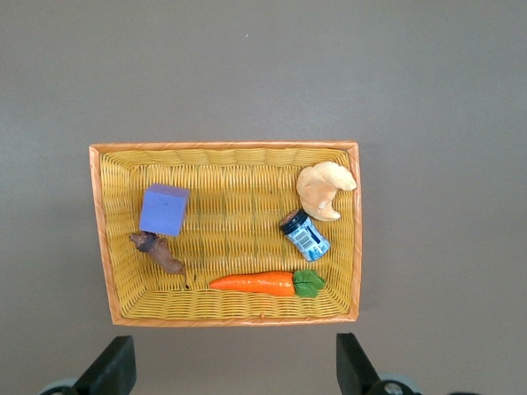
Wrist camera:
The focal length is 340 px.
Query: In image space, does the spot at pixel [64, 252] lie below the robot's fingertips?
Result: Nope.
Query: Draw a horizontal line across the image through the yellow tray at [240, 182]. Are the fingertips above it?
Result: Nope.
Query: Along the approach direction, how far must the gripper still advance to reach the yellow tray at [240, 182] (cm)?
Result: 41.2 cm.
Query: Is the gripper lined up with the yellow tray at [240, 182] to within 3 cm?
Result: Nope.
